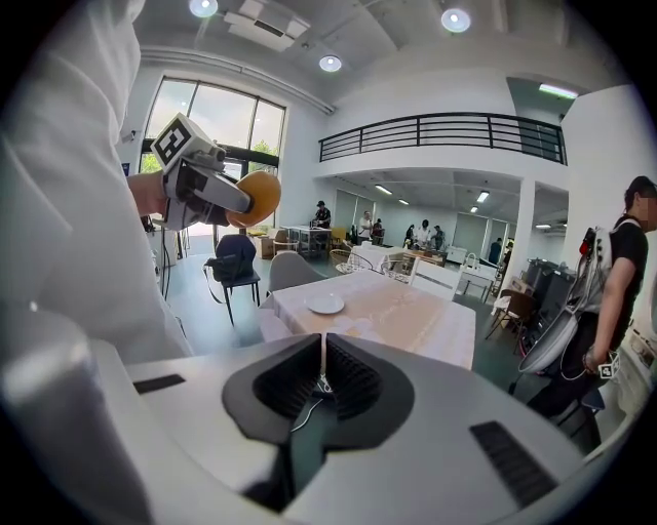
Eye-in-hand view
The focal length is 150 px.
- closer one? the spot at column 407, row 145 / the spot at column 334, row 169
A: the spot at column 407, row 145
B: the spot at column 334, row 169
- A
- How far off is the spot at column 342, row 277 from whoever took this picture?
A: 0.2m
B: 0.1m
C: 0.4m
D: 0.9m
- D
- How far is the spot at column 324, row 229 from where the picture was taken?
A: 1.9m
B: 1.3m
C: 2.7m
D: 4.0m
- D
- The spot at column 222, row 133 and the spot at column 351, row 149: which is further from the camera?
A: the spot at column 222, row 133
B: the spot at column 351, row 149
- B
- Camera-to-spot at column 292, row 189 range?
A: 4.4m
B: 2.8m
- A
